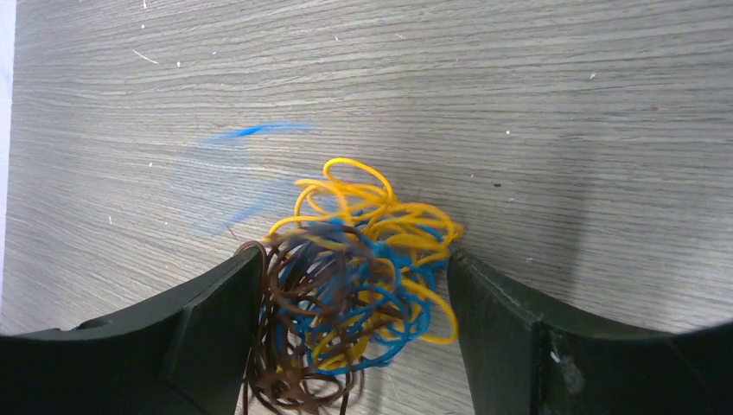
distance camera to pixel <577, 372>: 2.4 in.
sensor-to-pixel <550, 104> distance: 5.4 in.
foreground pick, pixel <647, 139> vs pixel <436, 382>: Pixel <647, 139>.
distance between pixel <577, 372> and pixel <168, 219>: 10.2 in.
